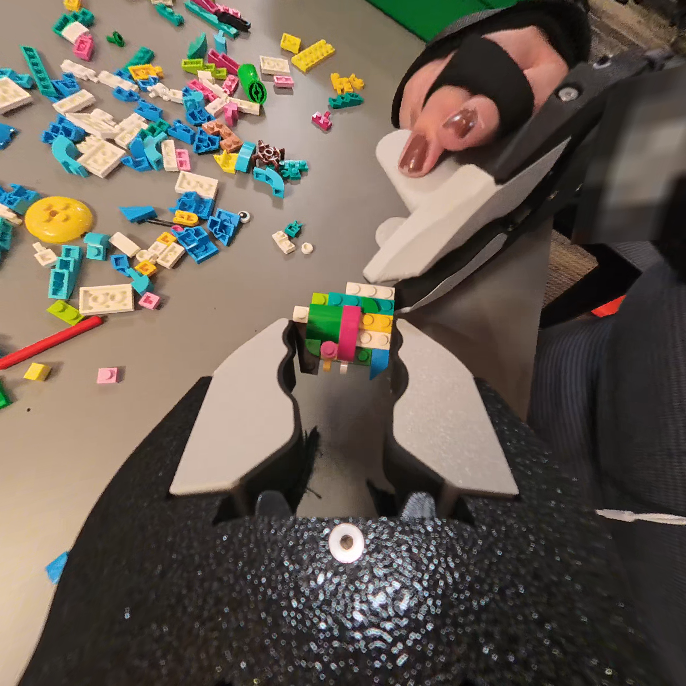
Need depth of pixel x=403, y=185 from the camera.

11.8 centimetres

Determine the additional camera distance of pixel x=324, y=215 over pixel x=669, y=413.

7.0 centimetres

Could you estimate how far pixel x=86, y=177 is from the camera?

18.3 centimetres

